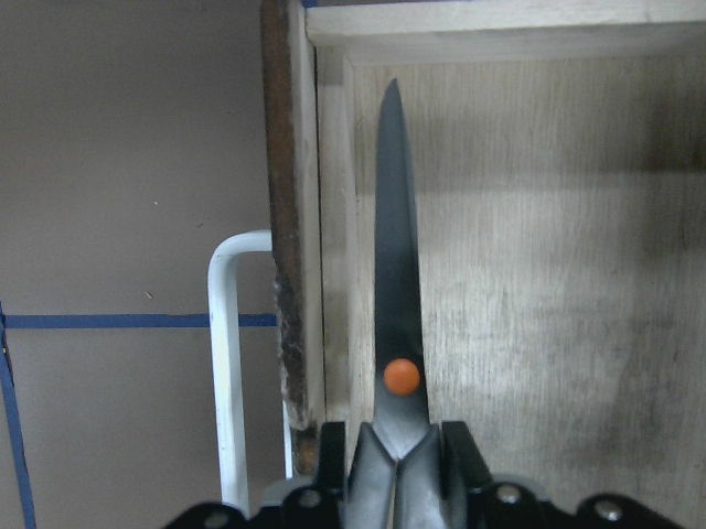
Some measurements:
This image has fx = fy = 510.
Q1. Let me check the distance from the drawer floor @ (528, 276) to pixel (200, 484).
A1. roughly 0.300 m

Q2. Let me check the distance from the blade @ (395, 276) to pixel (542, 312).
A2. roughly 0.106 m

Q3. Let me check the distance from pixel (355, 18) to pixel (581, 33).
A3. roughly 0.074 m

